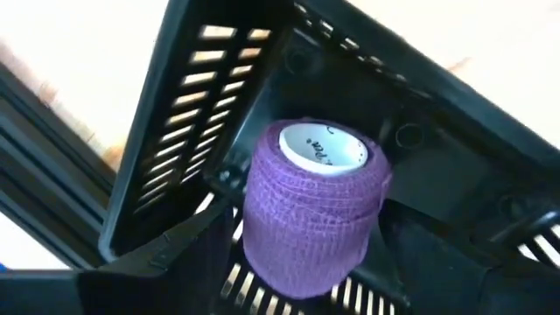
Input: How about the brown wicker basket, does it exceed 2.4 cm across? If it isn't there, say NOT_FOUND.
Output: NOT_FOUND
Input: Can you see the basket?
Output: Yep.
